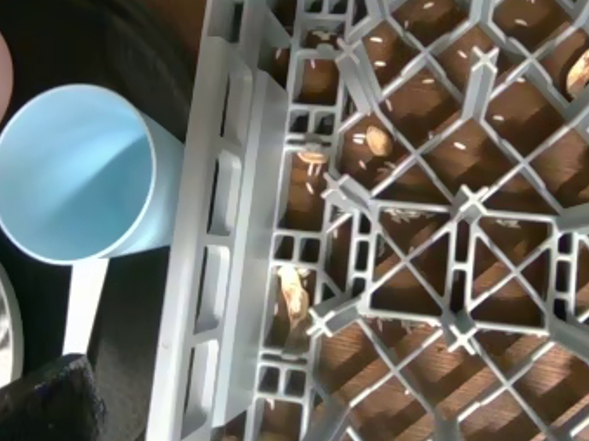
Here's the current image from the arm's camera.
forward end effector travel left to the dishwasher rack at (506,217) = 7.1 in
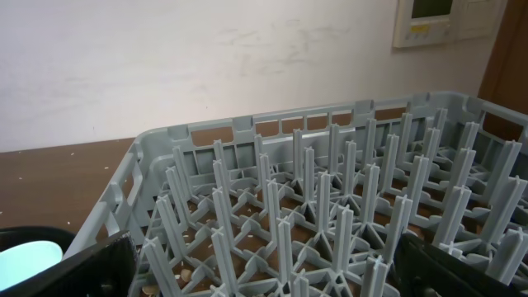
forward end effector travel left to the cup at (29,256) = 3.8 in
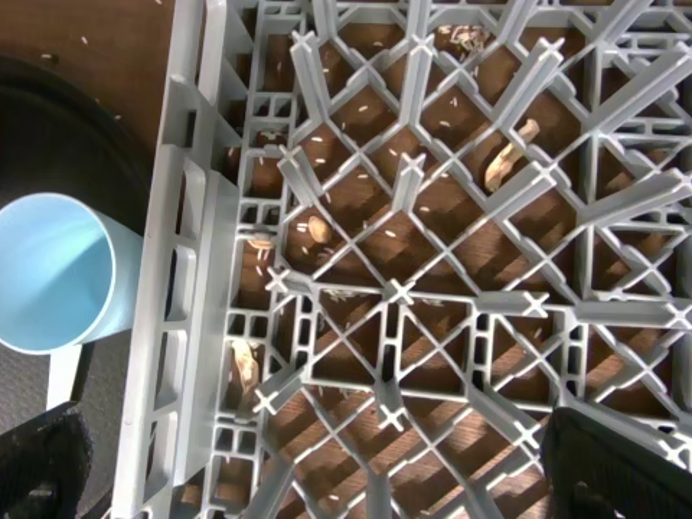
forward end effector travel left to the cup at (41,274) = 6.3 in
